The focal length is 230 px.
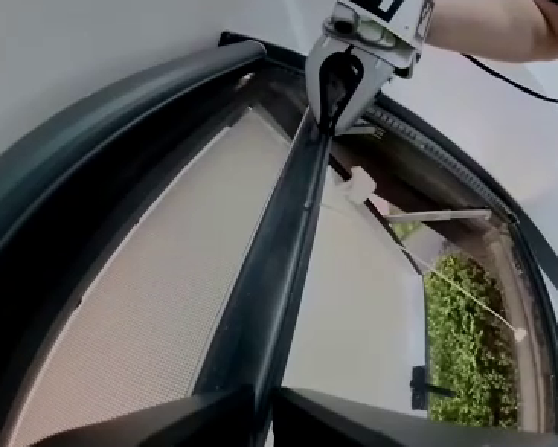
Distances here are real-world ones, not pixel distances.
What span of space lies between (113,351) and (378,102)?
2.094 ft

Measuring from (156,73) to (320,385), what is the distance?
457mm

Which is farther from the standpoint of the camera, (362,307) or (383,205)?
(383,205)

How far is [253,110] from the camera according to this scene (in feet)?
1.725

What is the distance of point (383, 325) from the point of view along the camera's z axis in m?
0.496

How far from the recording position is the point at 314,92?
26.6cm

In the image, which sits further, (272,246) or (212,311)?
(212,311)

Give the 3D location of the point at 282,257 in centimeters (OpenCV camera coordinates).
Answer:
(0.2, 2.0, 13.6)

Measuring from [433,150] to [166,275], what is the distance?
1.961 ft

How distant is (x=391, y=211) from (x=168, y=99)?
0.641 meters

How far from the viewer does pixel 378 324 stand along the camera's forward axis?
484 mm

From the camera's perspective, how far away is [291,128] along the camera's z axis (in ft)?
1.796

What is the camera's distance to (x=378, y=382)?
0.398 metres

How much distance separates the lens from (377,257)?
61.2 centimetres

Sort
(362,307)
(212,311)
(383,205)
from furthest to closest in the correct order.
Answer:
(383,205)
(362,307)
(212,311)

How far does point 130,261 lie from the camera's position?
21.8 centimetres

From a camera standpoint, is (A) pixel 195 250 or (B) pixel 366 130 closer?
(A) pixel 195 250

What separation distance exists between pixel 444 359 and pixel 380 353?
4.228 metres

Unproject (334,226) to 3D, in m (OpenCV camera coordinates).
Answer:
(0.126, 0.005, 0.524)

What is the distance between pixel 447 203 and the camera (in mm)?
597

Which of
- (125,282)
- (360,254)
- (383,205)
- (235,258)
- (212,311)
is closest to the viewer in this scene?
(125,282)

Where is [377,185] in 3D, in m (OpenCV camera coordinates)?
(0.279, -0.115, 0.651)

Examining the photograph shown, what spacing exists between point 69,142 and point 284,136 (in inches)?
19.04
